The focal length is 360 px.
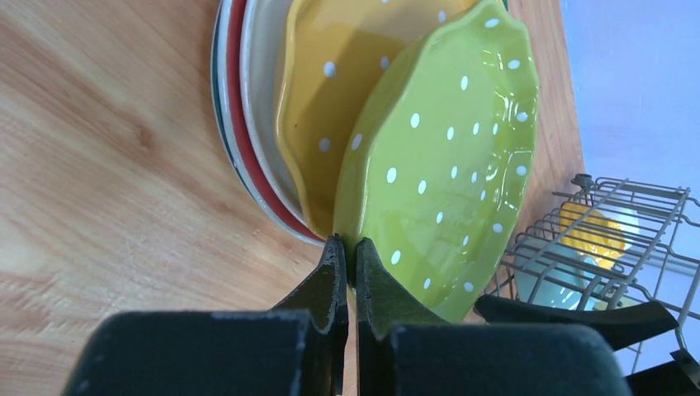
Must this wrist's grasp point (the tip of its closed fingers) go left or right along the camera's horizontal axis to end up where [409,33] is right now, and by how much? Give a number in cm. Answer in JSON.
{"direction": "right", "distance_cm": 2.9}

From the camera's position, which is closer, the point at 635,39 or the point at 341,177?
the point at 341,177

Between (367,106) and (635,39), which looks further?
(635,39)

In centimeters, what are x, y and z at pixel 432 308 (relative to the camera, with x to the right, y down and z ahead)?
(5.0, 7.1, 23.4)

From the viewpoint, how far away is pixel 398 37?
18.1 centimetres

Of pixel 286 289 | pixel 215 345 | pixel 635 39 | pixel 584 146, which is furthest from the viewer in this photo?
pixel 584 146

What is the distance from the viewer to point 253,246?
0.738ft

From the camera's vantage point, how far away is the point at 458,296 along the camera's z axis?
24.3cm

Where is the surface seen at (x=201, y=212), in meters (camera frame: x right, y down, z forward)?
(-0.086, 0.006, 0.197)

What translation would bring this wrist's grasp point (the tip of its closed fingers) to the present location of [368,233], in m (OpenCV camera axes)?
(0.007, -0.003, 0.018)

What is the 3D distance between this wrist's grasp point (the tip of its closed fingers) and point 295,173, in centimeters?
4.4

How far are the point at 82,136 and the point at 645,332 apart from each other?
33.3 cm

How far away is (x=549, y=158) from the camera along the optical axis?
0.565m

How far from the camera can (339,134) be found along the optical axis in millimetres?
173

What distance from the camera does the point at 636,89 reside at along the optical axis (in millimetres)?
528

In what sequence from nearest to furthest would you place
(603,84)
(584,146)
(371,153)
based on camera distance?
(371,153), (603,84), (584,146)

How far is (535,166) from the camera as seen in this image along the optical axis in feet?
1.733

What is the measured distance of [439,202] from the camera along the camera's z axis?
20.6 centimetres

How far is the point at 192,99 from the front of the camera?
7.12 inches

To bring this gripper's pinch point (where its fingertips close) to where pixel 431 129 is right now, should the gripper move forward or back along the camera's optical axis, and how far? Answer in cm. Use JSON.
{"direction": "forward", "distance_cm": 3.1}

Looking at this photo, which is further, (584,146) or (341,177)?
(584,146)

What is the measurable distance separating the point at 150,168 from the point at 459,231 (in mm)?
180

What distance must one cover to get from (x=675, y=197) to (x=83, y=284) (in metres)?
0.695

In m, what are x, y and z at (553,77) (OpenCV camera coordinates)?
(0.281, -0.176, 0.505)

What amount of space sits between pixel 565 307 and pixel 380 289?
0.388m

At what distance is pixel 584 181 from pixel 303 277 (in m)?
0.581
